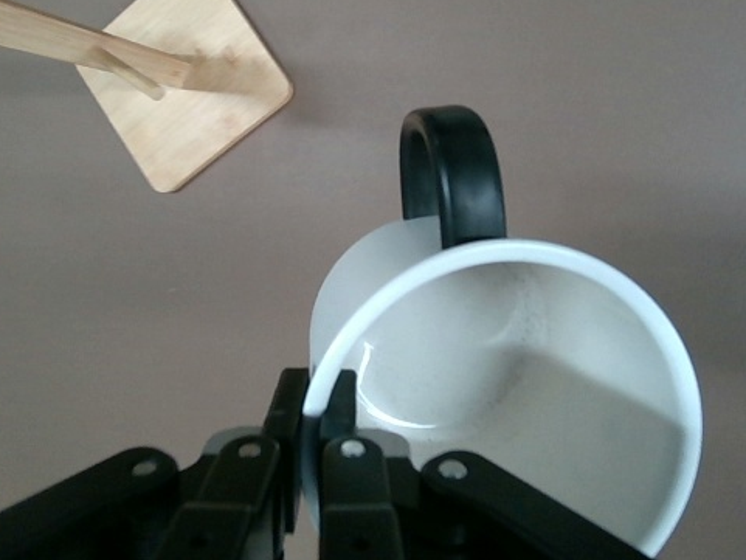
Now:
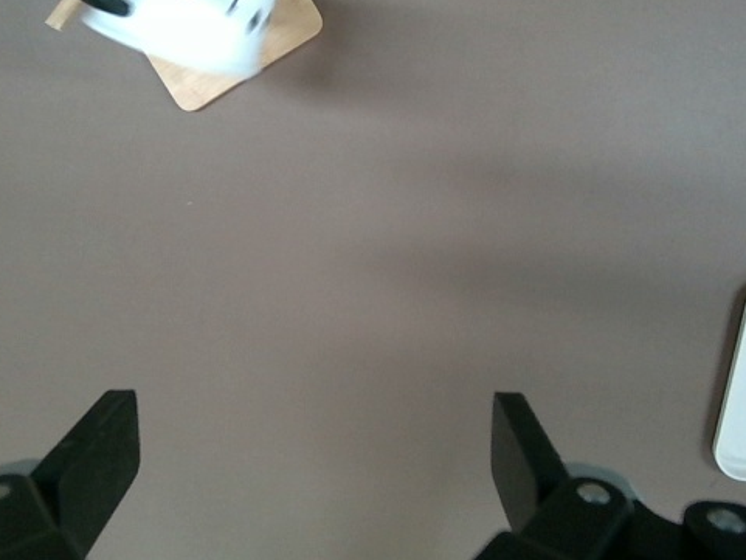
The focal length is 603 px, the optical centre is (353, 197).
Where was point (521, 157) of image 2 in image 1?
[533, 220]
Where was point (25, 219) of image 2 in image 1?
[24, 309]
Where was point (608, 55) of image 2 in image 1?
[632, 88]
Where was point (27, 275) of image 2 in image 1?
[27, 366]
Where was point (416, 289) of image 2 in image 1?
hidden
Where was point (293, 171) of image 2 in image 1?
[274, 250]
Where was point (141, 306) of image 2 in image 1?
[131, 400]
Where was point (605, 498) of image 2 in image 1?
on the gripper
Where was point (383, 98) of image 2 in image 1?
[364, 162]
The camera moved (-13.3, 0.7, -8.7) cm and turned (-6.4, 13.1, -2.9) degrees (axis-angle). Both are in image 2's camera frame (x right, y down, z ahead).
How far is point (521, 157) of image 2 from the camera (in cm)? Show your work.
Same point in image 1: (533, 220)
Lens distortion: small
Without the rotation = (533, 220) rotated by (6.4, -13.1, 2.9) degrees = (391, 158)
Parallax in x = 391 − 521 = -130 px
Pixels from centre = 391 − 353 = 38 px
Depth = (focal length × move right − pixels from centre × move ahead) / parallax = (603 × (-13.3) − 38 × (-8.7)) / (-130) = (-8019.9 − (-330.6)) / (-130) = -7689.3 / (-130) = 59.1 cm
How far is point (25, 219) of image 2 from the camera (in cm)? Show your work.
Same point in image 1: (24, 309)
Lens distortion: small
Without the rotation = (24, 309) rotated by (6.4, -13.1, 2.9) degrees = (-182, 230)
Parallax in x = -182 − 25 = -207 px
Pixels from centre = -182 − 353 = -535 px
Depth = (focal length × move right − pixels from centre × move ahead) / parallax = (603 × (-13.3) − (-535) × (-8.7)) / (-207) = (-8019.9 − 4654.5) / (-207) = -12674.4 / (-207) = 61.2 cm
